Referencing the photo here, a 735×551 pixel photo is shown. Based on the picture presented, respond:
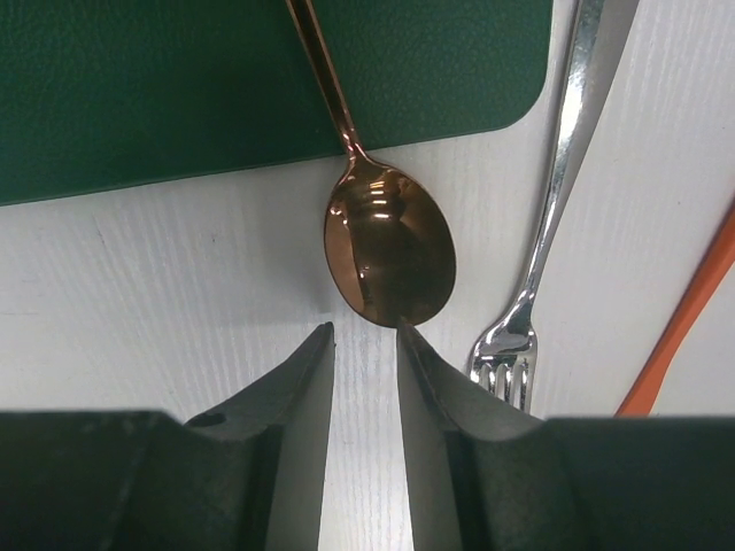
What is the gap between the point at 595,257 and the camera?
0.154 metres

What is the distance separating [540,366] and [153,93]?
16.1cm

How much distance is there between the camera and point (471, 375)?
17.4 centimetres

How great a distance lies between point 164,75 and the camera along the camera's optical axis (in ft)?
0.371

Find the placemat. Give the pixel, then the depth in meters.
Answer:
(172, 80), 0.114 meters

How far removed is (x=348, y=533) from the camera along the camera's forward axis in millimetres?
214

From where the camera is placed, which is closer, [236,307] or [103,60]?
[103,60]

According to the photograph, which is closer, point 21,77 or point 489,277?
point 21,77

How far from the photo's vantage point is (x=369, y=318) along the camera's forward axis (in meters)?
0.146

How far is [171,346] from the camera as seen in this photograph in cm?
15.2

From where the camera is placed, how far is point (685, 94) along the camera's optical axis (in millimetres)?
130

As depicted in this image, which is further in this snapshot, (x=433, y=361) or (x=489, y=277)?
(x=489, y=277)

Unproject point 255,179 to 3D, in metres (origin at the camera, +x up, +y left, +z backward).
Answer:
(0.029, 0.033, -0.129)

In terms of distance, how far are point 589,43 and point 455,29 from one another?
37 mm

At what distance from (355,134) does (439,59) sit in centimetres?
3.0

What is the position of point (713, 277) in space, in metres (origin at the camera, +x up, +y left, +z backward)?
(0.002, -0.123, -0.158)

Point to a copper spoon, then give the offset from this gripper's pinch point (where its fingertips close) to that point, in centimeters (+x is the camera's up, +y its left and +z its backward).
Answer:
(389, 248), offset (2.8, -0.8, 1.4)

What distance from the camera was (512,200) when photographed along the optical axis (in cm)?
14.1

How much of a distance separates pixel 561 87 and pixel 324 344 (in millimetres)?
98
